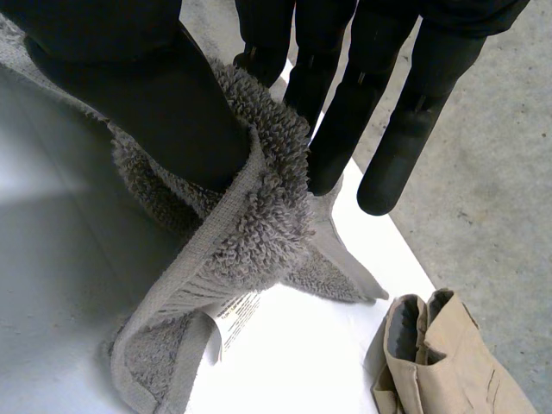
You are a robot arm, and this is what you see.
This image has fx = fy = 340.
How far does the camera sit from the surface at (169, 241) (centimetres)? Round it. About 19 centimetres from the camera.
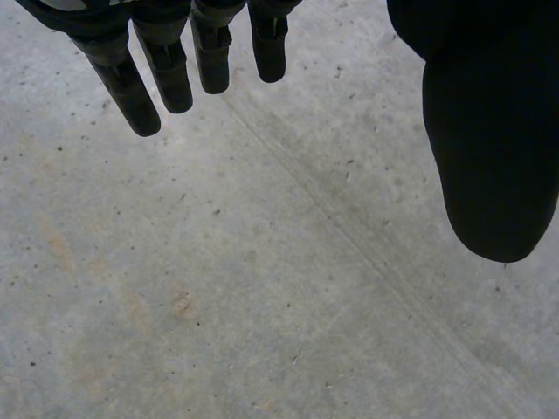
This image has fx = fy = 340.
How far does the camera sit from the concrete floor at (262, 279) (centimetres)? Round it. About 48 centimetres from the camera.
